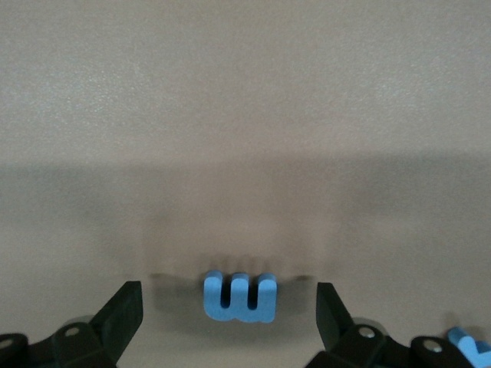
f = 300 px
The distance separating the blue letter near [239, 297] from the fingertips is 2.1 cm.
